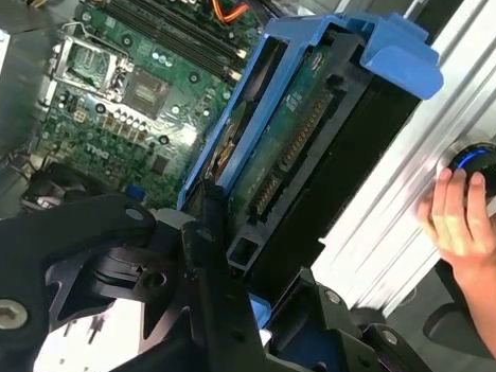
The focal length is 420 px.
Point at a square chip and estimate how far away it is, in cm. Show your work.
Location: (147, 90)
Endpoints: (127, 84), (164, 102)
Size in the image = √((164 - 127)² + (102 - 84)²) = 41 px
Actual size ≈ 4.2 cm
Distance from the camera = focal length × actual size / size in the image = 420 × 4.2 / 41 = 43.0 cm
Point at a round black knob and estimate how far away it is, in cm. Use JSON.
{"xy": [481, 157], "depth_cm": 47.0}
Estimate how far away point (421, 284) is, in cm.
162.0
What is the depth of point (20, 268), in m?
0.076
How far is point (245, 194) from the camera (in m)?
0.134
